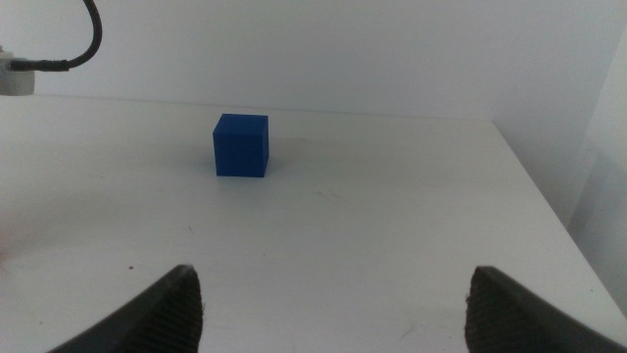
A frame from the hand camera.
> What depth does the camera see the spot at (103, 167) at (millimetres)? Tell me briefly.
Roughly 482 millimetres.
> What's the depth to the spot at (135, 92) (millimetres)? Tell me briefly.
It's about 654 millimetres away.
> Depth of the spot at (513, 41) from the viewer (millimetres)? Tell me briefly.
That's 583 millimetres.
